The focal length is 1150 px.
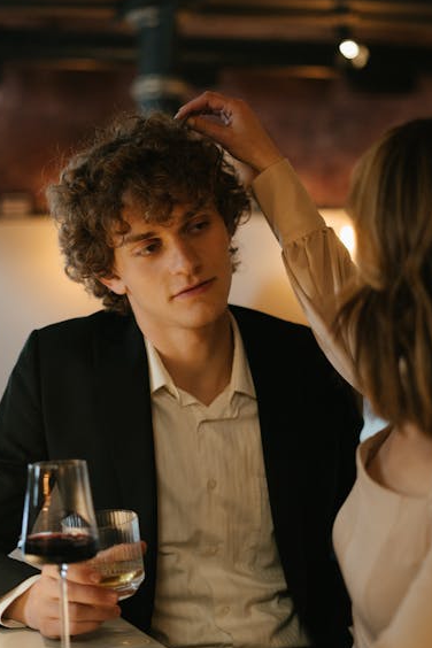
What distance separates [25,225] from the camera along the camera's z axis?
6.24m

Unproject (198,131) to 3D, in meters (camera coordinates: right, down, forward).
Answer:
(-0.04, -0.39, 2.31)

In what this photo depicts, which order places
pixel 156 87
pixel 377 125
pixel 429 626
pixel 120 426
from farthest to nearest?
pixel 377 125, pixel 156 87, pixel 120 426, pixel 429 626

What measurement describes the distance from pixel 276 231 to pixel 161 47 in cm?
415

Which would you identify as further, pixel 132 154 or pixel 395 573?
pixel 132 154

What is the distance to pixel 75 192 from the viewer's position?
7.97ft

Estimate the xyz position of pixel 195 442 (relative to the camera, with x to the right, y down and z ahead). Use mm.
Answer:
(-39, 233, 2250)

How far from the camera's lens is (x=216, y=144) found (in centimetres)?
255

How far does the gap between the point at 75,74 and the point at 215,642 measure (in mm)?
6911

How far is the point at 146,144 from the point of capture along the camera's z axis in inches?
93.6

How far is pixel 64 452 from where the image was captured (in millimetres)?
2233

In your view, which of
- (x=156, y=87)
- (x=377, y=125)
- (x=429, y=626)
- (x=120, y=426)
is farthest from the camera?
(x=377, y=125)

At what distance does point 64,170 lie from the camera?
2.50 m

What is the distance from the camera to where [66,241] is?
2.50 m

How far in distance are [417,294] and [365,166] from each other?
18cm

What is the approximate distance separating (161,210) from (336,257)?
36 cm

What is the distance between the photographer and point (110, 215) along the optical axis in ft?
7.66

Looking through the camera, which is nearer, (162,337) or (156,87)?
(162,337)

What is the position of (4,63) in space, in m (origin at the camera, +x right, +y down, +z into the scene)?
(-1.54, -1.89, 8.35)

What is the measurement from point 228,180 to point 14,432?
72cm

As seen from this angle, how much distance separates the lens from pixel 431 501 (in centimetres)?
131

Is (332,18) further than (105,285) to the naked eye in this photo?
Yes

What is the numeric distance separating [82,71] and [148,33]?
8.22 feet
